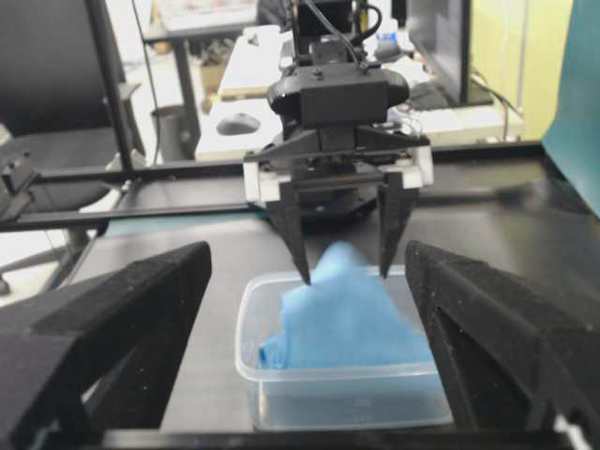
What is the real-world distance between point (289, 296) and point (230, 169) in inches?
17.82

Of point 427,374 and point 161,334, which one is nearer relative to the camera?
point 161,334

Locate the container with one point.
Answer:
(245, 356)

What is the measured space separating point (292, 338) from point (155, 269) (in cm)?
37.6

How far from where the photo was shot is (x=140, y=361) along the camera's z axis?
0.13m

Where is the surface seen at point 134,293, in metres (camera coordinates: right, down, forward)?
(-0.029, 0.011, 0.108)

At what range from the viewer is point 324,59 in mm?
470

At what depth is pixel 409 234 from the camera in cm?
74.0

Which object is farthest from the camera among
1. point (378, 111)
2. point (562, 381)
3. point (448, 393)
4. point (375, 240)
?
point (375, 240)

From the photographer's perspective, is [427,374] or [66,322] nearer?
[66,322]

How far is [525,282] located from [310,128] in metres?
0.34

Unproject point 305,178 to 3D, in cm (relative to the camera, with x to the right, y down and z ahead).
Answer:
(0.7, -4.3, 47.1)

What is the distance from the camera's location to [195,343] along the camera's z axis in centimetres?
59.8

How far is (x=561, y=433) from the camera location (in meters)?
0.08

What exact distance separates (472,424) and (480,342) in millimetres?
19

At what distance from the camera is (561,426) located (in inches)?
3.10

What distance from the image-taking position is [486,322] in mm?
102

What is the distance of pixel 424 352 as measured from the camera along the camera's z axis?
0.48 meters
